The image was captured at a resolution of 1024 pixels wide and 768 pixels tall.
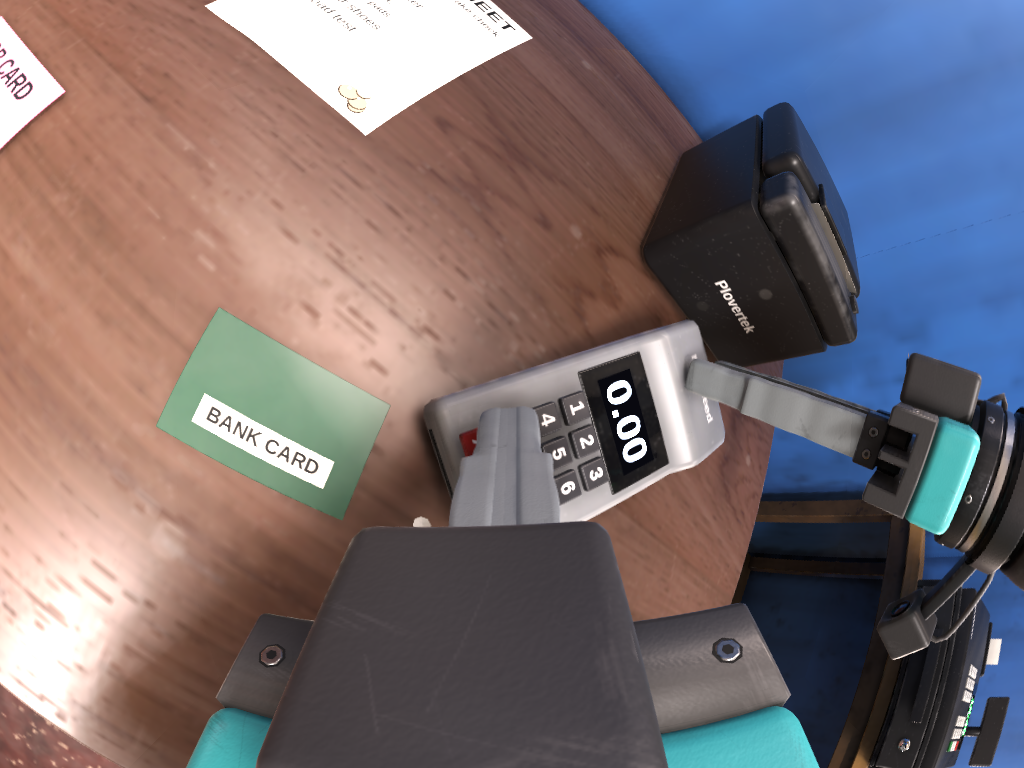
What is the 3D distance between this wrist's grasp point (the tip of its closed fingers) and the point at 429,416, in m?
0.037

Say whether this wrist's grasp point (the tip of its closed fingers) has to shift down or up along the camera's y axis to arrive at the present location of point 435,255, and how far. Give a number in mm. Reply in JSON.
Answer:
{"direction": "up", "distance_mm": 81}

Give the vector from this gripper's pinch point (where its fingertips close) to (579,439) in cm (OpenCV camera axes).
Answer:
(3.2, 0.9, 2.9)

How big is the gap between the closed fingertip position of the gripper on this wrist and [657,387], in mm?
96

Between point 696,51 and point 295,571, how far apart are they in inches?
22.52

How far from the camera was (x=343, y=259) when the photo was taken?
17.9 cm

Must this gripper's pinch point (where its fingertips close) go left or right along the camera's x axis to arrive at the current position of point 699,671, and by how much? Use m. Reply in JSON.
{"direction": "right", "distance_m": 0.026}

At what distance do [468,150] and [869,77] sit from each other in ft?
1.463

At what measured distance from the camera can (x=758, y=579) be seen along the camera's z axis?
1317 millimetres

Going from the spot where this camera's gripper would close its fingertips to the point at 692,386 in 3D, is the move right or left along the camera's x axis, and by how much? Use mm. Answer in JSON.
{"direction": "right", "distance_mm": 95}

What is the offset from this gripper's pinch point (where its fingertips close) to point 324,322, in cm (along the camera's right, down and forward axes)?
(-7.9, -4.3, 0.4)

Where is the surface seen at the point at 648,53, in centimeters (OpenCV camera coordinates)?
(15.8, -38.2, 38.2)

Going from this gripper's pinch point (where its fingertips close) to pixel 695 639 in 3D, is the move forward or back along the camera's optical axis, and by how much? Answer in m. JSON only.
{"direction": "back", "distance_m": 0.117}

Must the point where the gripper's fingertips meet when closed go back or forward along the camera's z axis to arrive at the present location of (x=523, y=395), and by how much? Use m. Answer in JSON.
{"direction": "forward", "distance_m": 0.023}

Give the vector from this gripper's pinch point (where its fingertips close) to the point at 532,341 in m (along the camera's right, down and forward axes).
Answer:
(0.012, -0.040, 0.066)

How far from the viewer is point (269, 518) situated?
147 mm

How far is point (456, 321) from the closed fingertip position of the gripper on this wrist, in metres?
0.068

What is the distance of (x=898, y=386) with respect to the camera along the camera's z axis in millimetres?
541

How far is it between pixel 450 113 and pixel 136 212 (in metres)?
0.182

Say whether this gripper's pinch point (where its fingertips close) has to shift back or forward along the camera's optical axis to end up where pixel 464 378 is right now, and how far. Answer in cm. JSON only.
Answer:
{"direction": "forward", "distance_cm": 3.9}
